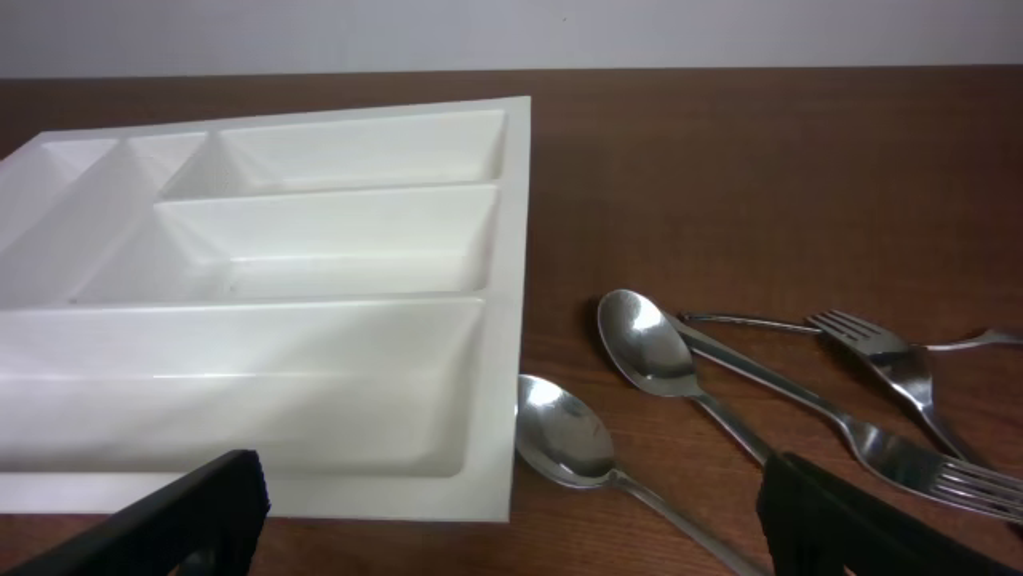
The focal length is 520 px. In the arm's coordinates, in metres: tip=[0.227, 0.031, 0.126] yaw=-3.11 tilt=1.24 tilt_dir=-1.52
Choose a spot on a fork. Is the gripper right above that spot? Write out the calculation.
Fork: at (950, 480)
Going straight down, the gripper lands: below the image
Gap right in the image ~ 0.182 m
Gap up in the image ~ 0.060 m
Image right, in the arm's axes = (cos(yaw), sin(yaw)) = (cos(-3.11), sin(-3.11)) = (-1.000, -0.032)
Image up, in the arm's axes = (-sin(yaw), cos(yaw)) = (0.032, -1.000)
Move = gap right * image right + gap up * image up = 0.182 * (-1.000, -0.032) + 0.060 * (0.032, -1.000) = (-0.180, -0.066) m
Target = tip + move = (0.227, 0.031) + (-0.180, -0.066) = (0.047, -0.035) m
Length of the move = sqrt((-0.180)**2 + (-0.066)**2) = 0.192 m
Lined up (within 0.02 m)? 0.192 >= 0.02, so no
